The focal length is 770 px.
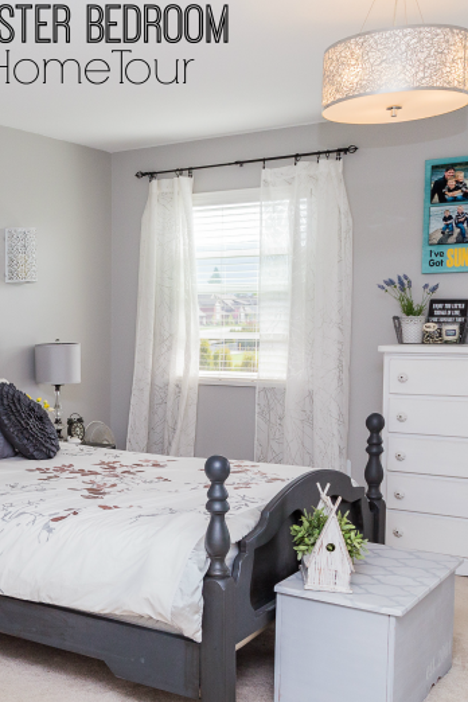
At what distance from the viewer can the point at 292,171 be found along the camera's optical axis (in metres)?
4.83

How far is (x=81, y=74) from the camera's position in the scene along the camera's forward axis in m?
3.78

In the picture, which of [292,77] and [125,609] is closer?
[125,609]

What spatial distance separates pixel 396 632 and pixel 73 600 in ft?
3.31

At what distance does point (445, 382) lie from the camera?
3.91m

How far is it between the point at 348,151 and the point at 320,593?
9.94 ft

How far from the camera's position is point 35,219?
4.94m

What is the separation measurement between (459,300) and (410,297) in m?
0.30

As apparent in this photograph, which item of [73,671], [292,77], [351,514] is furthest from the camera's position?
[292,77]

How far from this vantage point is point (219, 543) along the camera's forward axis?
221cm

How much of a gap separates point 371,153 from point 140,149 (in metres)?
1.73

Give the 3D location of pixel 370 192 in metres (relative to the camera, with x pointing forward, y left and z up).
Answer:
(4.61, -0.82, 0.94)

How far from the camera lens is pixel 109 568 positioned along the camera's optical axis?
238cm

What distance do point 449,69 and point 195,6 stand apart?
3.76 ft

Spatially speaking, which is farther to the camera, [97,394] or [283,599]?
[97,394]

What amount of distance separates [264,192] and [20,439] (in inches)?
90.1

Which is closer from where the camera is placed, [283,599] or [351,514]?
[283,599]

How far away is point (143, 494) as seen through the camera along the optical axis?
2893 millimetres

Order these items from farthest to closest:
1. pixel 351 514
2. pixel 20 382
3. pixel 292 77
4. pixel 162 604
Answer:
pixel 20 382 > pixel 292 77 > pixel 351 514 > pixel 162 604

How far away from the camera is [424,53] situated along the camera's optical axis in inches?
94.7

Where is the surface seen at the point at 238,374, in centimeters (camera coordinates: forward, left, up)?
(514, -3, -16)

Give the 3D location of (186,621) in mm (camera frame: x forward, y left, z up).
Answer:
(2222, 140, -794)

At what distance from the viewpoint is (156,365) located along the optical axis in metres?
5.34
